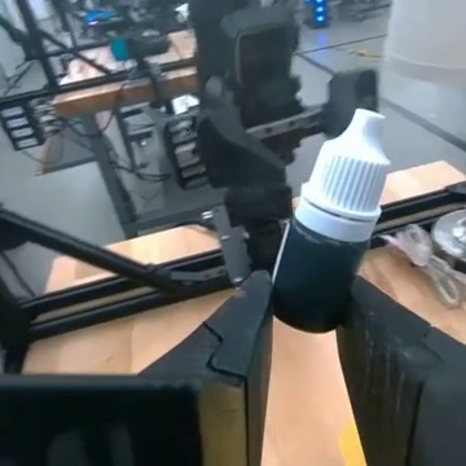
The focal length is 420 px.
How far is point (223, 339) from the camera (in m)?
0.07
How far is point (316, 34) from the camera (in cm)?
496.8
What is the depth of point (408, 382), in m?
0.06
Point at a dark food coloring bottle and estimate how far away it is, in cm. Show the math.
Location: (329, 242)
Opposite edges: (296, 328), (370, 110)
Span in the image = sqrt((370 - 296)^2 + (328 - 110)^2) = 230 px
True span: about 5.1 cm
Depth = focal length * true span / span in the image = 420 * 5.1 / 230 = 9.3 cm
